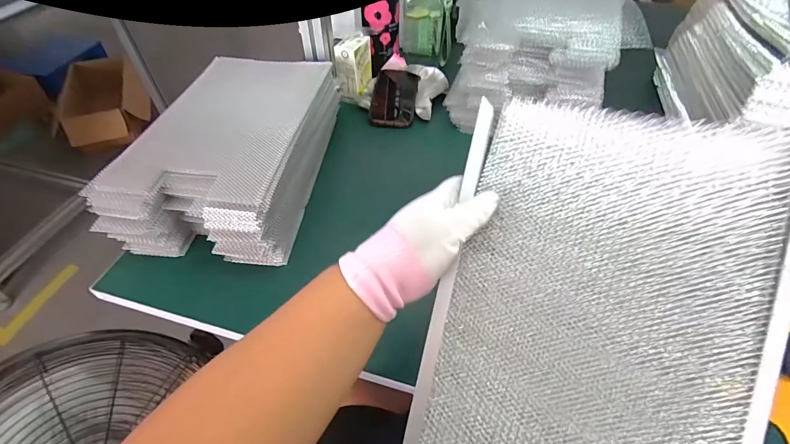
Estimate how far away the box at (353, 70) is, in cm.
71.9
